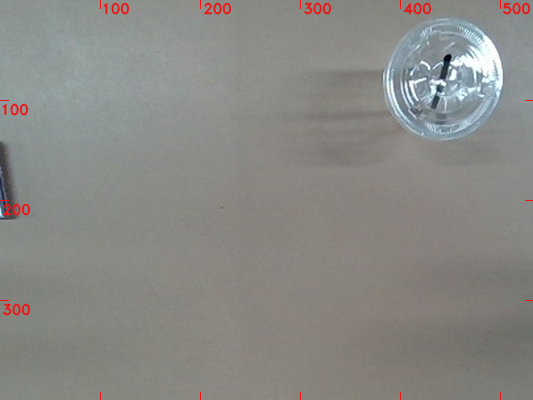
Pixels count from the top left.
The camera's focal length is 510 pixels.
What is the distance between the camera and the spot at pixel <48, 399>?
0.633 m

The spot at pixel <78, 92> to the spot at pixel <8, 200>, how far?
0.146 m

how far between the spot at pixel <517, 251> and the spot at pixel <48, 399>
0.594 m

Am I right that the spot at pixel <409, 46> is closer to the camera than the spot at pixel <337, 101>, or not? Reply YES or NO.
YES

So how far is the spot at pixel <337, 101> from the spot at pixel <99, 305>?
0.362 m

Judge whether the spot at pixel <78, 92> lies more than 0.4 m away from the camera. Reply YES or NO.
YES

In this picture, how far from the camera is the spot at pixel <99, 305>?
0.615 m

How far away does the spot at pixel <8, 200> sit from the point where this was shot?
0.609 m

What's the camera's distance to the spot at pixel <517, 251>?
0.566 m

